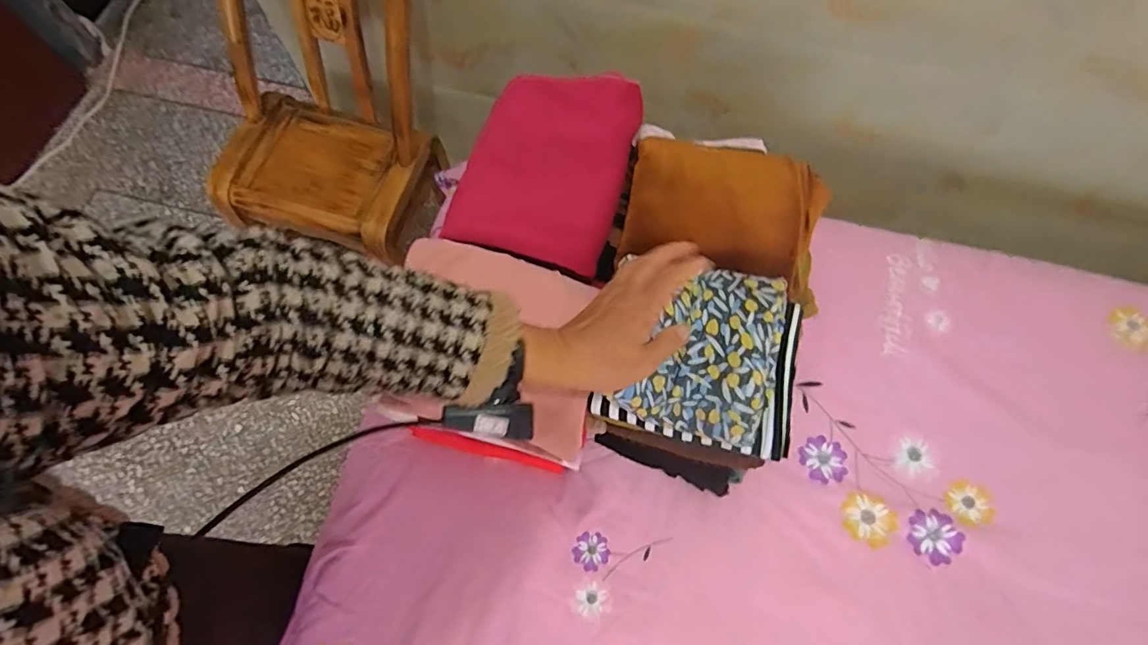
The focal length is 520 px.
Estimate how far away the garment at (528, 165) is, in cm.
60.6
